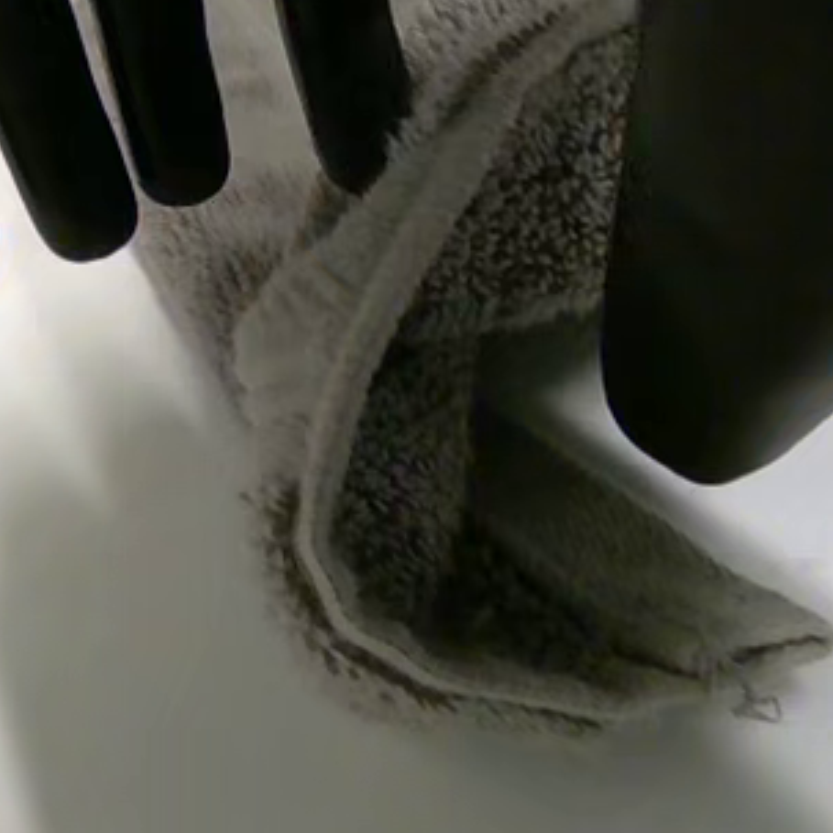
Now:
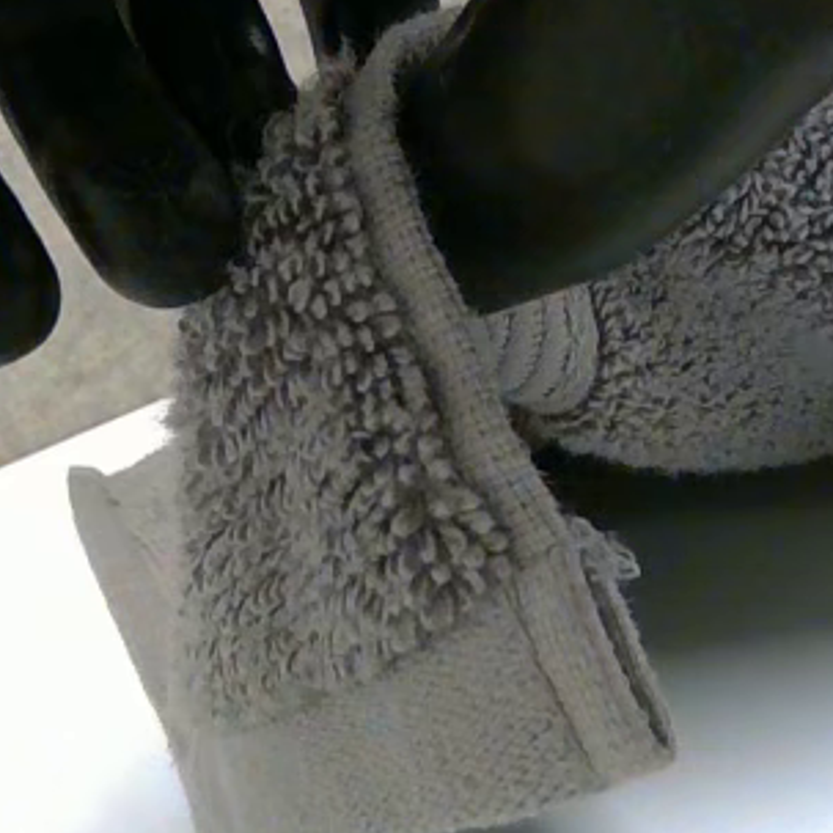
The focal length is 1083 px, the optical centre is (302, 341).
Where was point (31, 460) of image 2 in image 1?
out of view
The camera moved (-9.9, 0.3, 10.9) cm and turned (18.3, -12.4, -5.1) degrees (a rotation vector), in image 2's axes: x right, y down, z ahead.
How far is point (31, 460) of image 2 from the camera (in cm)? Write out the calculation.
Match in image 1: out of view, so can't triangulate
Depth ≈ 58.4 cm
